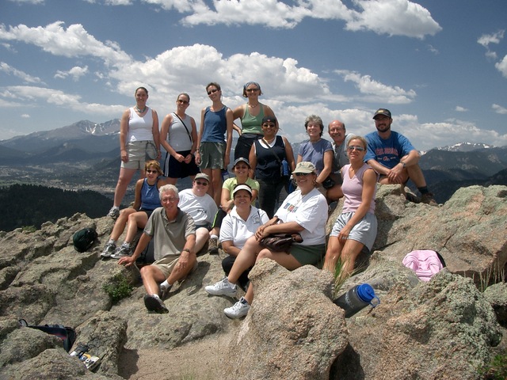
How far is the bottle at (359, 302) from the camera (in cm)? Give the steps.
Opposite edges: (336, 304), (372, 287)
Actual size ~ 16.5 cm
Size in pixels = sqrt((372 - 336)**2 + (304 - 287)**2) = 40 px
Focal length ~ 510 px
Distance = focal length * actual size / size in pixels = 510 * 16.5 / 40 = 210.4 cm
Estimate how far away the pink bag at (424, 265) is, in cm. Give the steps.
Opposite edges: (411, 251), (437, 273)
Actual size ~ 23.3 cm
Size in pixels = sqrt((437 - 411)**2 + (273 - 251)**2) = 34 px
Distance = focal length * actual size / size in pixels = 510 * 23.3 / 34 = 349.5 cm
